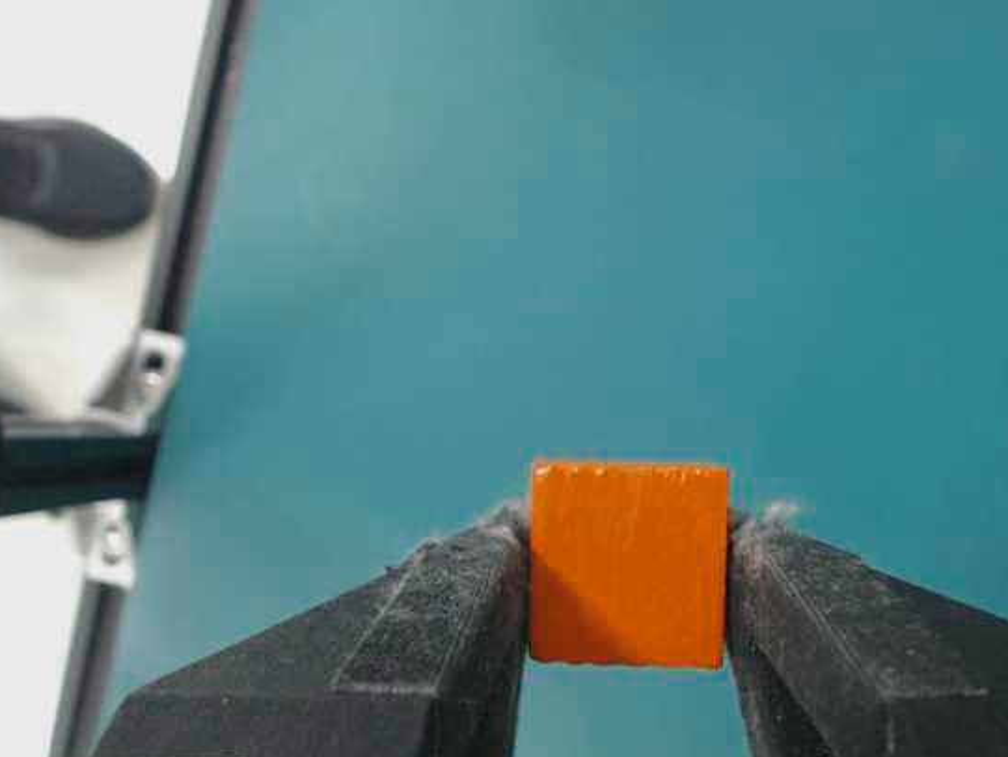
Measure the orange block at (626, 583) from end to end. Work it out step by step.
Actual span ≈ 2.3 cm
Edges: (625, 662), (630, 463)
Span in pixels = √((630 − 625)² + (662 − 463)²) = 199 px
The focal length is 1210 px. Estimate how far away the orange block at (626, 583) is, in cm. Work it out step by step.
Depth = focal length × actual span / span in pixels = 1210 × 2.3 / 199 = 14.0 cm
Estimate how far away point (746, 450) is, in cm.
33.6
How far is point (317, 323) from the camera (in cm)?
33.7
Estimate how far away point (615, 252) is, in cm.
33.2
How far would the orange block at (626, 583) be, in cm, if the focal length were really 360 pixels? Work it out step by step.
Depth = focal length × actual span / span in pixels = 360 × 2.3 / 199 = 4.2 cm
